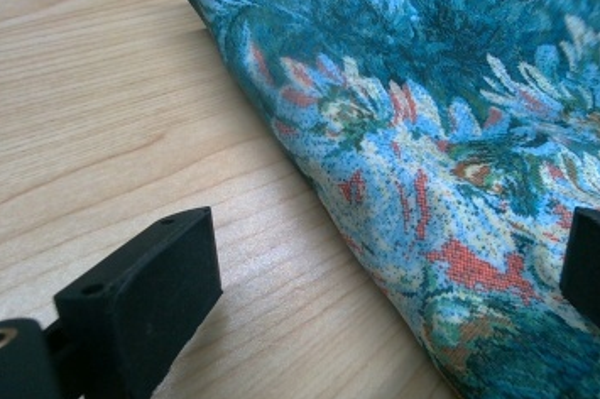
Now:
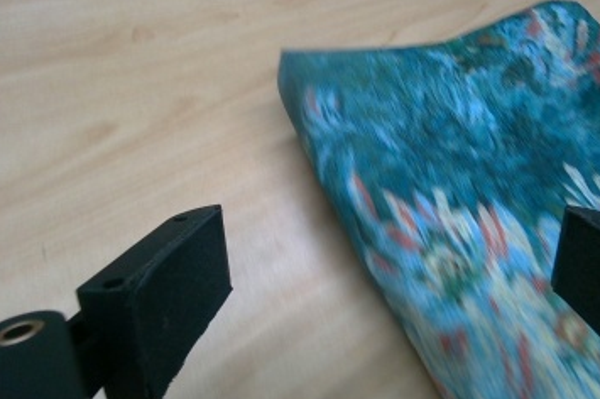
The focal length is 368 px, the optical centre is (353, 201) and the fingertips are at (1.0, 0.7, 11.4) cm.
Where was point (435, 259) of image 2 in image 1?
[334, 105]
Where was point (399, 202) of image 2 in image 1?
[297, 63]
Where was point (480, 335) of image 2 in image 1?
[377, 175]
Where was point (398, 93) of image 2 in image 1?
out of view
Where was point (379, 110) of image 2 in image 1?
out of view
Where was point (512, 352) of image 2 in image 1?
[409, 186]
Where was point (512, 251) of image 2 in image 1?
[420, 116]
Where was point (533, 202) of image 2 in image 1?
[449, 83]
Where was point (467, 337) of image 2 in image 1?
[364, 178]
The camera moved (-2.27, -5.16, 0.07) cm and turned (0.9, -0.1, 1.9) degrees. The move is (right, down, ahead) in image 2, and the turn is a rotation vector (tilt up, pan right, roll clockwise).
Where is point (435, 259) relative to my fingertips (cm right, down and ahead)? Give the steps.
Match in image 1: (334, 105)
Lens distortion: small
Corrected for the turn = (334, 105) rotated by (-0.9, 0.1, -1.9) degrees = (332, 112)
Shift in y = 112 - 259 = -147 px
Pixels from centre = 112 - 201 = -89 px
Depth = (focal length × move down - pixels from centre × move ahead) / shift = (368 × (-5.16) - (-89) × 0.07) / (-147) = (-1898.88 - (-6.23)) / (-147) = -1892.65 / (-147) = 12.9 cm
Right of the camera = (x - centre x) × depth / focal length = (435 - 353) × 12.9 / 368 = 2.9 cm
Down from the camera = (y - centre y) × depth / focal length = (259 - 201) × 12.9 / 368 = 2.0 cm
From the fingertips = (right, down, depth) - fingertips = (2.9, 2.0, 12.9) - (1.0, 0.7, 11.4) = (1.9, 1.3, 1.5) cm
Between the fingers? maybe
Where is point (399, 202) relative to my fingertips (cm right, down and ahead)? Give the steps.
Match in image 1: (297, 63)
Lens distortion: small
Corrected for the turn = (297, 63) rotated by (-0.9, 0.1, -1.9) degrees = (294, 71)
Shift in y = 71 - 202 = -131 px
Pixels from centre = 71 - 201 = -130 px
Depth = (focal length × move down - pixels from centre × move ahead) / shift = (368 × (-5.16) - (-130) × 0.07) / (-131) = (-1898.88 - (-9.1)) / (-131) = -1889.78 / (-131) = 14.4 cm
Right of the camera = (x - centre x) × depth / focal length = (399 - 353) × 14.4 / 368 = 1.8 cm
Down from the camera = (y - centre y) × depth / focal length = (202 - 201) × 14.4 / 368 = 0.0 cm
From the fingertips = (right, down, depth) - fingertips = (1.8, 0.0, 14.4) - (1.0, 0.7, 11.4) = (0.8, -0.7, 3.0) cm
Between the fingers? no
